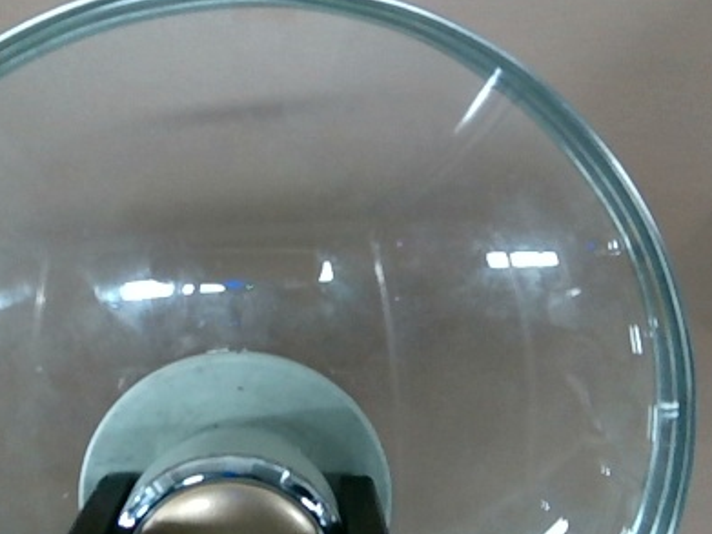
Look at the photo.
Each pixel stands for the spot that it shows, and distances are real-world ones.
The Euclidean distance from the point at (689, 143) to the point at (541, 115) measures 0.220 metres.
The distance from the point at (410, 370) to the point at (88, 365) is 0.170 metres.
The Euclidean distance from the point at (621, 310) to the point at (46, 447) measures 0.173 metres.
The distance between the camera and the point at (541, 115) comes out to 0.200 metres.
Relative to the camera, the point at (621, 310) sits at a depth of 0.218 metres.
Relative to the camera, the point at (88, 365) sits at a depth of 0.204 metres.
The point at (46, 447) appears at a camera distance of 0.196 metres.
